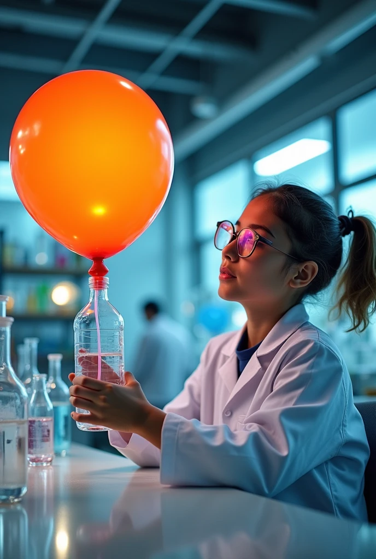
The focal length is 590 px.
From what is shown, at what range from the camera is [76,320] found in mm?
1186

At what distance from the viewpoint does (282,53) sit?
16.0ft

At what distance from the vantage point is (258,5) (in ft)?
14.1

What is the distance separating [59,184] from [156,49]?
15.9ft

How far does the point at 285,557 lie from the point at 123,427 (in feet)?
1.46

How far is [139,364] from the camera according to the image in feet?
17.6

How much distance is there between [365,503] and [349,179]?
3723 mm

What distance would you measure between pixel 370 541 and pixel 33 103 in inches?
38.7

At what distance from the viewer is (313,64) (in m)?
4.63

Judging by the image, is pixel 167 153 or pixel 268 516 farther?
pixel 167 153

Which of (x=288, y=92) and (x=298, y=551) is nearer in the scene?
(x=298, y=551)

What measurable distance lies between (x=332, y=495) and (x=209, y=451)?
0.99ft

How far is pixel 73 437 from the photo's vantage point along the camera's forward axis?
4336mm

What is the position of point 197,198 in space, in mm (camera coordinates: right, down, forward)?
(110, -986, 7160)

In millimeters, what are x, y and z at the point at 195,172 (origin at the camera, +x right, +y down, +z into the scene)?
(90, -1297, 7102)

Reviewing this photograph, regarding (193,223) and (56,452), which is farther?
(193,223)

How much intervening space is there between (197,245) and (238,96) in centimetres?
216

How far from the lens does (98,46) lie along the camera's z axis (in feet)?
18.5

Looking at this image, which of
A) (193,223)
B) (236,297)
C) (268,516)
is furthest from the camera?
(193,223)

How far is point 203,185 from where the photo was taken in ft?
23.0

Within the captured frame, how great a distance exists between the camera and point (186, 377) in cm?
557

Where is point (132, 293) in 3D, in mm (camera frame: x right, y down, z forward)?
(-660, 172, 6957)

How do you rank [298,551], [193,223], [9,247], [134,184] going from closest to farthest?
[298,551] < [134,184] < [9,247] < [193,223]
